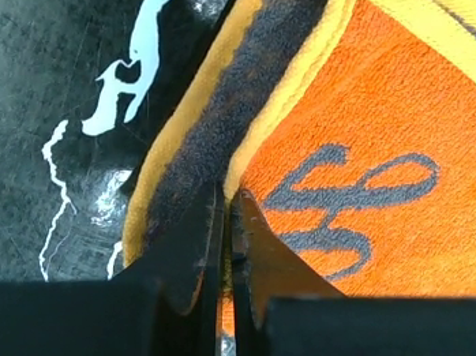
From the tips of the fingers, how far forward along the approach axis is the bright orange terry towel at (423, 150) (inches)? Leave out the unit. 0.9
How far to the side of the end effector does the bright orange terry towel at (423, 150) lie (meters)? right: 0.060
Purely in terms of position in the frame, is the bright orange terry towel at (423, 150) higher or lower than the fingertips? higher
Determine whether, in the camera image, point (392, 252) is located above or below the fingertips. below
